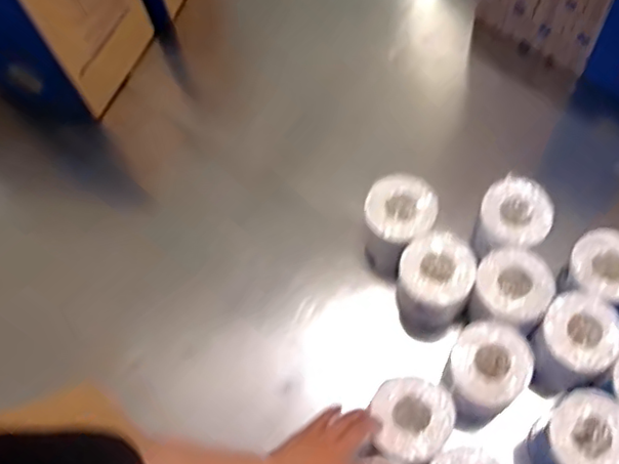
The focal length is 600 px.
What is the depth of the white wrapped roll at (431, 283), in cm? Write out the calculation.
Edges: (435, 230), (435, 334)
Real size ≈ 14.4 cm
Size in pixels = 334 − 230 = 104 px
Distance = focal length × real size ÷ size in pixels = 600 × 14.4 ÷ 104 = 83.1 cm
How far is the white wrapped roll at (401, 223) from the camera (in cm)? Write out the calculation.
Edges: (392, 174), (392, 277)
Real size ≈ 14.6 cm
Size in pixels = 277 − 174 = 103 px
Distance = focal length × real size ÷ size in pixels = 600 × 14.6 ÷ 103 = 85.0 cm
